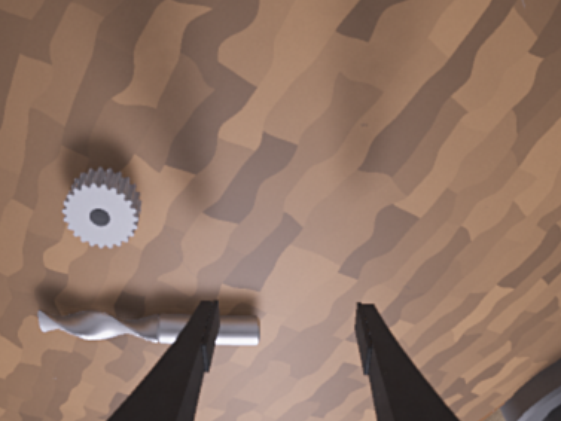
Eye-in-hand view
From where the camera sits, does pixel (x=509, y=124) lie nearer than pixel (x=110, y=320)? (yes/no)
yes
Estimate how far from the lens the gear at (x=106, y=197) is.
134 mm
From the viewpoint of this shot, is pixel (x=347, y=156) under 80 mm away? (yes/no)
no
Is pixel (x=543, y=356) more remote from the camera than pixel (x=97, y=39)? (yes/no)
yes
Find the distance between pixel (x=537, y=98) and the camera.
139 mm
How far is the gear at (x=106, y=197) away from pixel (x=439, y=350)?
173 mm
